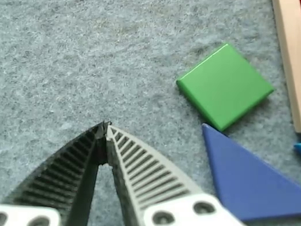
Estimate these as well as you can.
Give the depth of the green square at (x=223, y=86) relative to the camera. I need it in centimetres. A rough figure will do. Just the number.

13

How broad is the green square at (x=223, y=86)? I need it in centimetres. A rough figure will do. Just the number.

4

